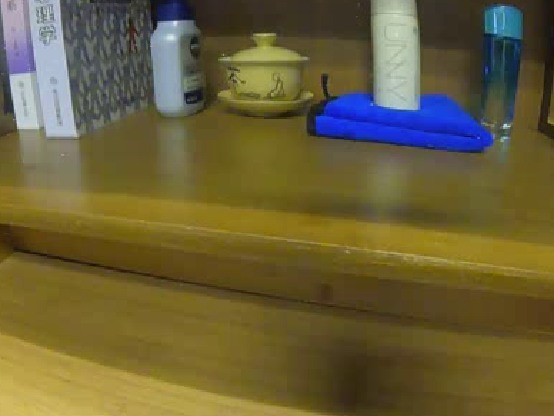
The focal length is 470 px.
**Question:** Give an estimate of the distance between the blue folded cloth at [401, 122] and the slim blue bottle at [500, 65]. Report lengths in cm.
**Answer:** 12.9

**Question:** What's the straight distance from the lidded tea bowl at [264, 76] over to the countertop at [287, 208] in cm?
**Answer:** 20.5

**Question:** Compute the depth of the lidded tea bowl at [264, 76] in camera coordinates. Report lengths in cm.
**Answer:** 38.4

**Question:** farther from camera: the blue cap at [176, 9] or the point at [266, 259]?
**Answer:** blue cap at [176, 9]

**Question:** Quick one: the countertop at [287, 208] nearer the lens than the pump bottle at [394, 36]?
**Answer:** Yes

